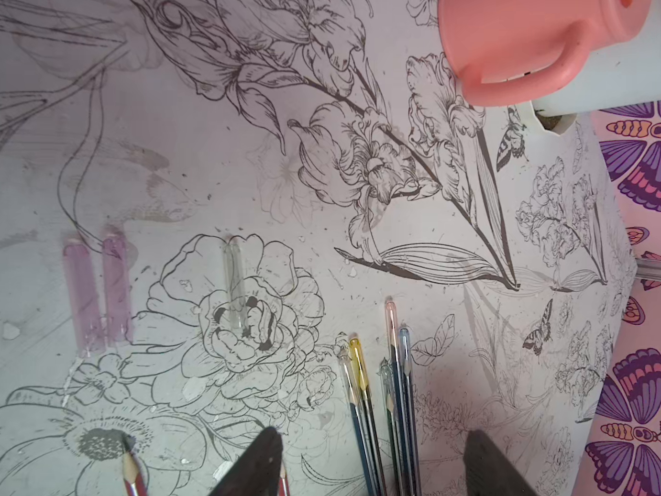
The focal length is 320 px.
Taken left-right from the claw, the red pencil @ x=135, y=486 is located 12.5 cm to the left.
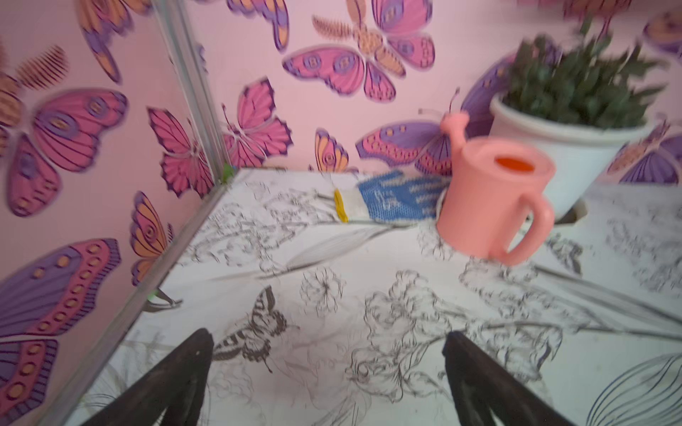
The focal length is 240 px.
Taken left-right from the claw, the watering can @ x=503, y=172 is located 18.7 cm to the right.
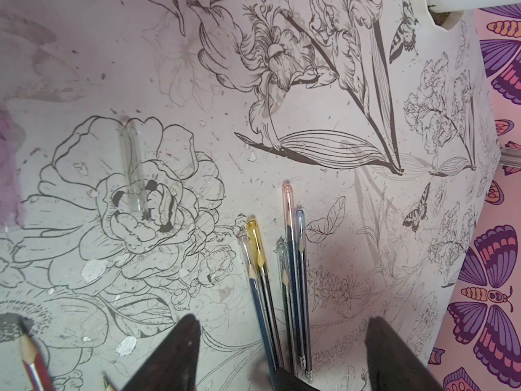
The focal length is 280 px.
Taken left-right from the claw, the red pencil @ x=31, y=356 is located 13.2 cm to the left.
